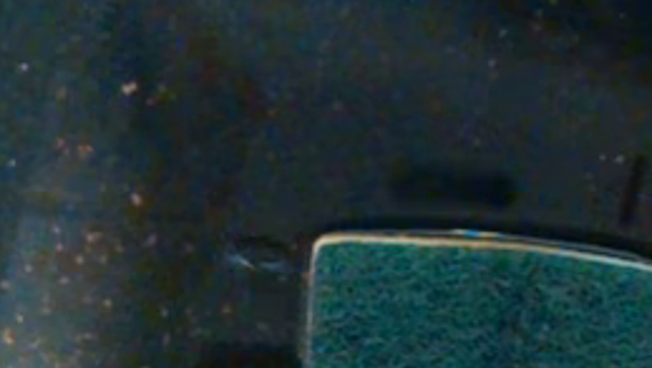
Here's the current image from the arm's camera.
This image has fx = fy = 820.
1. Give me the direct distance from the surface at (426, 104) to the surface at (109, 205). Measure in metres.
0.056 m
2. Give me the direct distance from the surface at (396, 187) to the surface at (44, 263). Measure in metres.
0.061 m
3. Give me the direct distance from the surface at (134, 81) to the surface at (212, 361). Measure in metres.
0.049 m
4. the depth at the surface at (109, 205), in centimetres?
14.1 cm
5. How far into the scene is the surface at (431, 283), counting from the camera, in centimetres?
10.4 cm
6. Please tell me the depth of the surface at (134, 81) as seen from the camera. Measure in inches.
5.6 in
